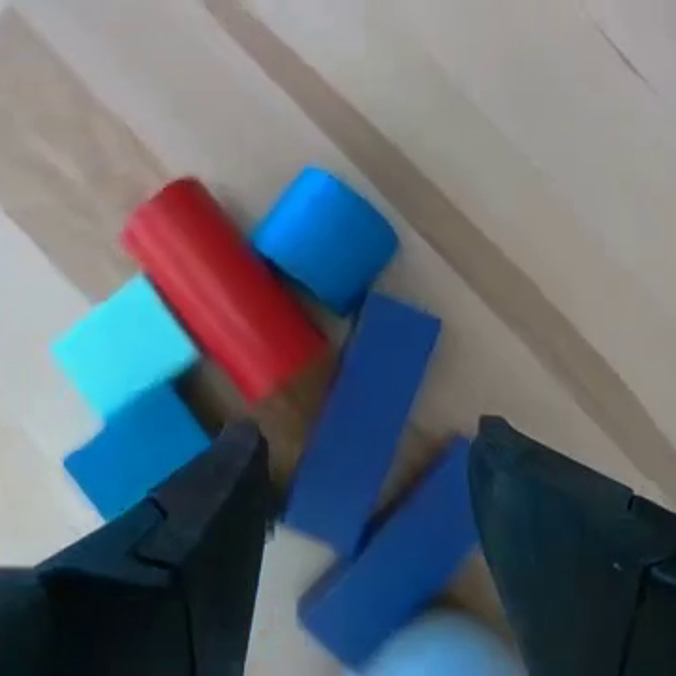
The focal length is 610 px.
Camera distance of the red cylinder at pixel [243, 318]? It's 0.162 m away.
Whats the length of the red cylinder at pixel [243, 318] I'd say 0.061 m.
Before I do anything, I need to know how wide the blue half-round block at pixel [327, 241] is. 0.036 m
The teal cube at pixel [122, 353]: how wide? Something like 0.035 m.
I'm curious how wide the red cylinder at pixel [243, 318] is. Around 0.027 m, I'd say.
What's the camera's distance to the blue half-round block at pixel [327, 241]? 0.171 m.
